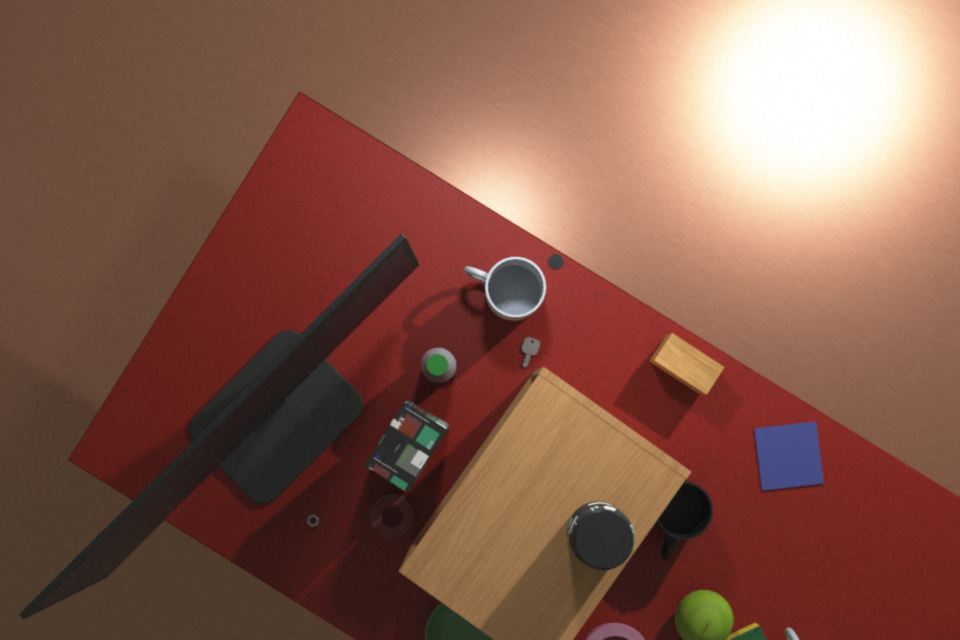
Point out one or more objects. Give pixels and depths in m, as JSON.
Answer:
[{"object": "block", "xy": [686, 364], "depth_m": 2.126}, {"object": "box", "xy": [407, 445], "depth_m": 2.012}]

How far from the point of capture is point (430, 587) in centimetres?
186.0

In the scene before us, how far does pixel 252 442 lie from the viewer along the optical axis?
7.138 ft

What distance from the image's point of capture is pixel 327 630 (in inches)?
109.90

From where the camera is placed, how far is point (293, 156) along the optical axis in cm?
220.5

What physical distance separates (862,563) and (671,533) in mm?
299

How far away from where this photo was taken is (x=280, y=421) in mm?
2177

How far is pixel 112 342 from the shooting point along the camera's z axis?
281.7cm

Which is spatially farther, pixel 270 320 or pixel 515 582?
pixel 270 320

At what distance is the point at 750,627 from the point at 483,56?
123.1 cm

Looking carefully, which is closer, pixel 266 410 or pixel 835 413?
pixel 266 410

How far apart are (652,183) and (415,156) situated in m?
0.453

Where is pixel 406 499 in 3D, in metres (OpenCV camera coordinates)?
(-0.107, 0.260, 2.163)

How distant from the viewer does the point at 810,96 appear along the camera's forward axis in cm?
283.7

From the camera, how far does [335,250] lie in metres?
2.199

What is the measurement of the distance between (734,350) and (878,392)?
282mm

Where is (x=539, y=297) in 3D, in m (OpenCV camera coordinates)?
(0.087, -0.033, 2.191)

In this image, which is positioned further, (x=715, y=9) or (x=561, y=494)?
(x=715, y=9)
